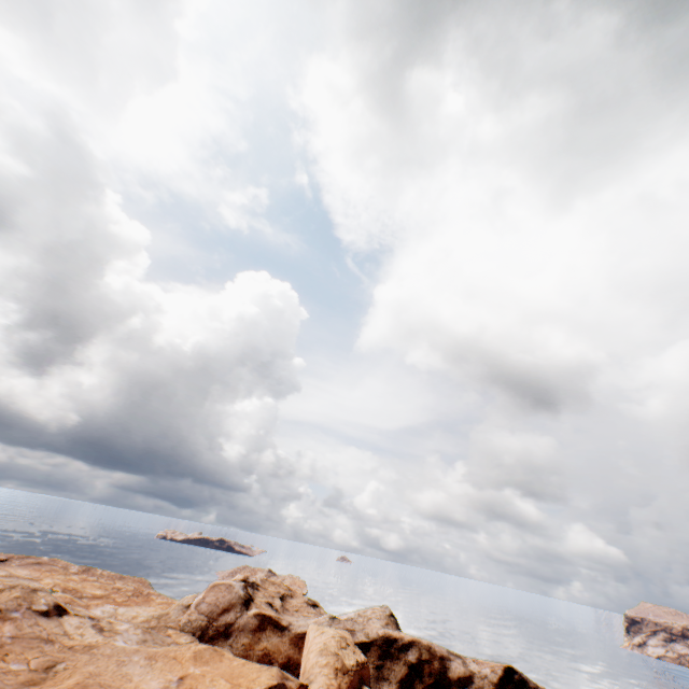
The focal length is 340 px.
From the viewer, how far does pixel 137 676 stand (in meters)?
21.1

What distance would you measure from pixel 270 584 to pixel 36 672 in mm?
42183

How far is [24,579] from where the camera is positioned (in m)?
26.5

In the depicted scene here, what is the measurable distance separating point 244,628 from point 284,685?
15829 mm

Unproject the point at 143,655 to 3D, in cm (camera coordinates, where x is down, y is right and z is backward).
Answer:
(2120, -1371, -2352)

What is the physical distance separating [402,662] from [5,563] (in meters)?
45.9

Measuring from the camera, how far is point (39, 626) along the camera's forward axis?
22.7 meters

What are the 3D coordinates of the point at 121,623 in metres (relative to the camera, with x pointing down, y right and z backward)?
(23.28, -18.61, -28.70)

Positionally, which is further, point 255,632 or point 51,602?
point 255,632

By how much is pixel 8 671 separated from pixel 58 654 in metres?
3.39

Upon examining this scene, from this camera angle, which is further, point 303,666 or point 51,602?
point 303,666

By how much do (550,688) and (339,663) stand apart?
66.2 metres

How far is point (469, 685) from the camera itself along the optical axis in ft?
110

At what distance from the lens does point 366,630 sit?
37.3 m

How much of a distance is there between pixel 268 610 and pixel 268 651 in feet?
15.0

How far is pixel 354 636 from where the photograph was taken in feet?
119

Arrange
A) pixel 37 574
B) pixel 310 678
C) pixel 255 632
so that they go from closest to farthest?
pixel 310 678
pixel 255 632
pixel 37 574

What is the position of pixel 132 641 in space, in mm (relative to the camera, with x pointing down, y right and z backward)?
(23044, -16436, -26766)

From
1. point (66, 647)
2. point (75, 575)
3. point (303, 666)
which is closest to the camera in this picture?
point (66, 647)

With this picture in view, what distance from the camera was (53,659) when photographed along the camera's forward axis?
67.9 feet

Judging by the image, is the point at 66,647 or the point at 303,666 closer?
the point at 66,647

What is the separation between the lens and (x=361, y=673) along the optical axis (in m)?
28.3

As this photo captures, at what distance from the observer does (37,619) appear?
2300 cm
